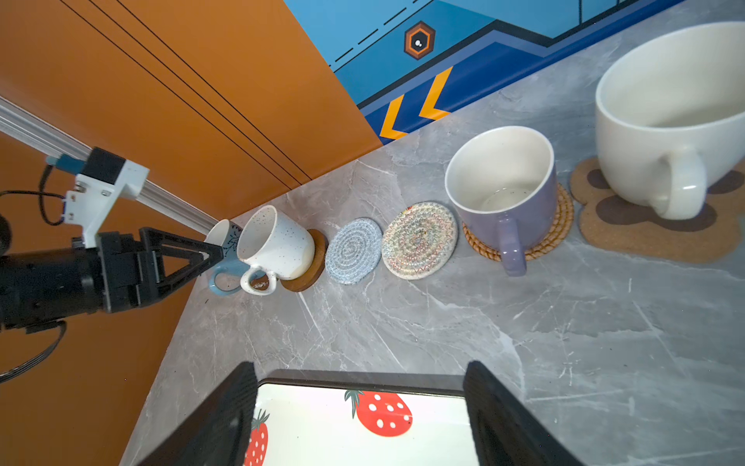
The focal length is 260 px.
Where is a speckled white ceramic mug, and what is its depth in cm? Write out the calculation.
Position in the image: (275, 243)
Endpoints: (240, 235), (298, 277)
Apparent span = √((298 − 240)² + (277 − 235)²) = 72 px
True span ≈ 11.4 cm
Depth = focal length × true span / apparent span = 260 × 11.4 / 72 = 41.2 cm
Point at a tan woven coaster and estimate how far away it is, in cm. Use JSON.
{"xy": [565, 209], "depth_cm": 26.1}
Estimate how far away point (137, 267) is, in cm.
23.0
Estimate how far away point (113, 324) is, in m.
0.579
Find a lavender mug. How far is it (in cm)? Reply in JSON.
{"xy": [500, 175], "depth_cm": 27.5}
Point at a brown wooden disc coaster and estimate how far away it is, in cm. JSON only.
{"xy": [301, 284], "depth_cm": 43.0}
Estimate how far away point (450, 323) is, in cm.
27.8
